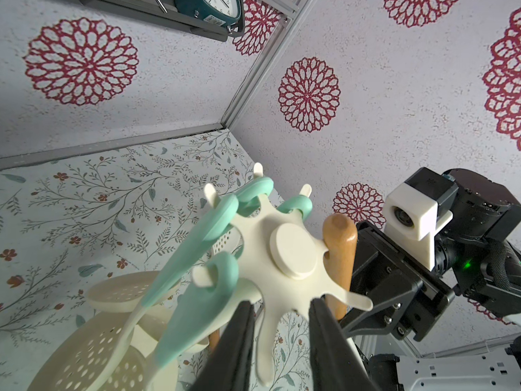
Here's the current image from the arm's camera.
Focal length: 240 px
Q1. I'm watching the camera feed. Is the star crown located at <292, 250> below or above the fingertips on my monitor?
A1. Above

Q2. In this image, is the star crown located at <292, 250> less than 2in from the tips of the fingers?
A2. Yes

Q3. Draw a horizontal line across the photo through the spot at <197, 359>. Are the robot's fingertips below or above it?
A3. Above

